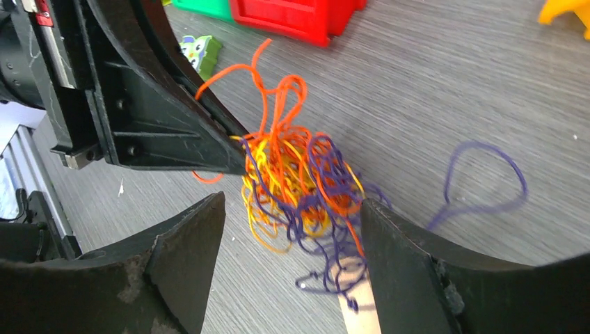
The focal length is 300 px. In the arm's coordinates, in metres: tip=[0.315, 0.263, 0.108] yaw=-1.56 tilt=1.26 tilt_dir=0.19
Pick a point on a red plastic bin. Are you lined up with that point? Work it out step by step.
Red plastic bin: at (306, 20)
Spot straight below the gripper: (313, 211)
Offset right in the picture ≈ -0.013 m
Offset up in the picture ≈ 0.164 m
Picture right, in the arm's axes = (cos(yaw), sin(yaw)) = (cos(-1.56), sin(-1.56)) = (0.011, -1.000)
Picture up, in the arm's axes = (-sin(yaw), cos(yaw)) = (1.000, 0.011)
Move = offset right · picture right + offset up · picture up = -0.013 · (0.011, -1.000) + 0.164 · (1.000, 0.011) = (0.164, 0.015) m
Target = tip + move = (0.315, 0.263) + (0.164, 0.015) = (0.479, 0.278) m
Distance to move = √(0.164² + 0.015²) = 0.165 m
Lined up (within 0.02 m)? 0.165 ≥ 0.02, so no
